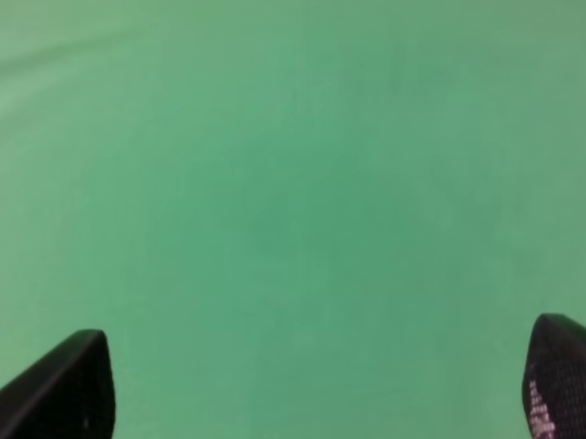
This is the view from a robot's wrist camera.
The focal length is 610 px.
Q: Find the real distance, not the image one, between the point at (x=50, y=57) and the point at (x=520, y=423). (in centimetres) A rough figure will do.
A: Approximately 39 cm.
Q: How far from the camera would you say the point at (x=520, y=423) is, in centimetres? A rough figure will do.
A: I'd say 32 cm.
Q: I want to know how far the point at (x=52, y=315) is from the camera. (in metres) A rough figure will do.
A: 0.36 m, roughly.
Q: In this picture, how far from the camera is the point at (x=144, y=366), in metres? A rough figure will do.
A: Looks like 0.34 m.
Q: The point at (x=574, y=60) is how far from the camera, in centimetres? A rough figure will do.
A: It's 42 cm away.
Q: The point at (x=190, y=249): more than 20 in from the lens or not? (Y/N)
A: N
